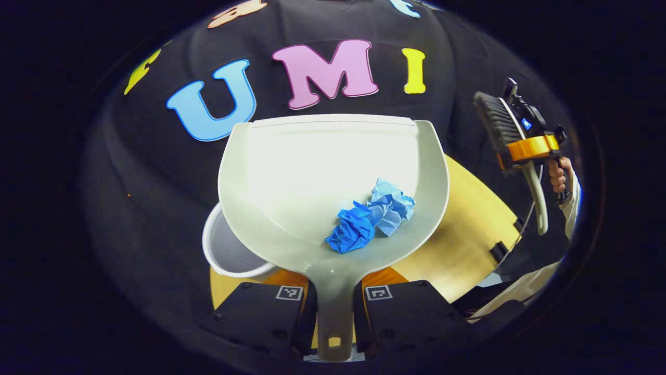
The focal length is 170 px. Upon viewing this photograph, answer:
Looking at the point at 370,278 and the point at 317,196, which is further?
the point at 317,196

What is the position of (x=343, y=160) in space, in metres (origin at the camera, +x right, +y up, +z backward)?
(0.009, 0.029, -0.135)

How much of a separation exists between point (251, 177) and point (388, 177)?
0.390 feet

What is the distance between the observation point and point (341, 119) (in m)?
0.130

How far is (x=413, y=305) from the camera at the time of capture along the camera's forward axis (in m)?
0.053

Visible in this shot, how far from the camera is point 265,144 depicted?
13.5cm

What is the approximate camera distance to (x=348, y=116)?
13.0 centimetres

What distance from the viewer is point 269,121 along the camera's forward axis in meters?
0.132

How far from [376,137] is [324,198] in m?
0.074

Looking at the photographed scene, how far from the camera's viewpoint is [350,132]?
0.437 feet

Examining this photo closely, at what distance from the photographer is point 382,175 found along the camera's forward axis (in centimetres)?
13.4

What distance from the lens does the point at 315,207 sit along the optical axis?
0.133 metres

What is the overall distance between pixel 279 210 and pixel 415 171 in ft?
0.408

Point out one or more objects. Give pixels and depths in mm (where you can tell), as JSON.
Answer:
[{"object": "dustpan", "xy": [333, 176], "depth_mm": 135}, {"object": "bin", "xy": [229, 249]}]

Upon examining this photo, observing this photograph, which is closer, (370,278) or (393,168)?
(370,278)

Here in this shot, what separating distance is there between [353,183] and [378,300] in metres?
0.100

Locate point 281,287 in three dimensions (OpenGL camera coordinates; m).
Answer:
(-0.027, -0.058, -0.071)

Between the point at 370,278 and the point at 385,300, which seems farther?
the point at 370,278
